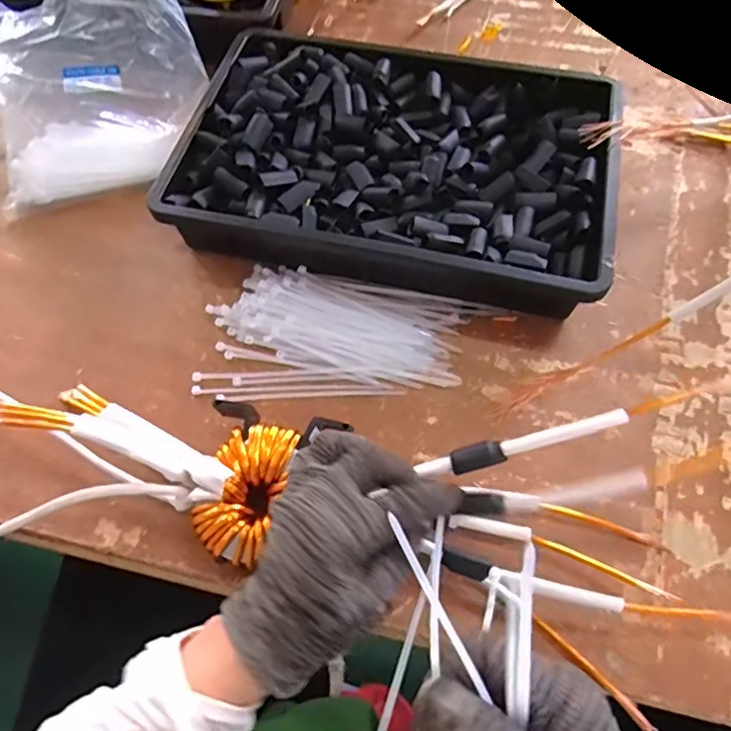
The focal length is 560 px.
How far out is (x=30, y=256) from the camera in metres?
0.52

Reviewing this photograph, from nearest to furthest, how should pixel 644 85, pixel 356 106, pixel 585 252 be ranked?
pixel 585 252, pixel 356 106, pixel 644 85

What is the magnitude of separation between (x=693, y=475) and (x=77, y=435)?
430 millimetres

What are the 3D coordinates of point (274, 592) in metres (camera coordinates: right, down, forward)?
(-0.046, 0.114, 0.285)

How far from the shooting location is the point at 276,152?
0.49 metres

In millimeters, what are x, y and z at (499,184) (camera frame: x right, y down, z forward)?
(115, -155, 482)

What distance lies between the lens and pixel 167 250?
0.52 m

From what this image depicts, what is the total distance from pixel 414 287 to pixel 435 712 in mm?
339

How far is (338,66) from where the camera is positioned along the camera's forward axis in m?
0.53

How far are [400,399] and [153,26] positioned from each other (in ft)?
1.44

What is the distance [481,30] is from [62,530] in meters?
0.66

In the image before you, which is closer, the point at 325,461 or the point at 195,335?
the point at 325,461

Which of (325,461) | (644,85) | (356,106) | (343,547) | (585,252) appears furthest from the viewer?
(644,85)

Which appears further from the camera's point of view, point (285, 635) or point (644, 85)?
point (644, 85)

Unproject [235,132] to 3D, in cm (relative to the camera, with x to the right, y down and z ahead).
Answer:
(-11.3, -20.3, 49.1)

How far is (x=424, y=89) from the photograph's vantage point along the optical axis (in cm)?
53.7

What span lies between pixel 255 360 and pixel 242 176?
0.15m

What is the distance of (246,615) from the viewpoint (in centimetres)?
28.9

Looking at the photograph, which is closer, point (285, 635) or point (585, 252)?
point (285, 635)

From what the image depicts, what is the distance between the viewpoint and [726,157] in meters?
0.55

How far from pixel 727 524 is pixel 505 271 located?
0.24 m

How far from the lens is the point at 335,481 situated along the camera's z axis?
0.30 m

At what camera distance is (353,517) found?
284 millimetres
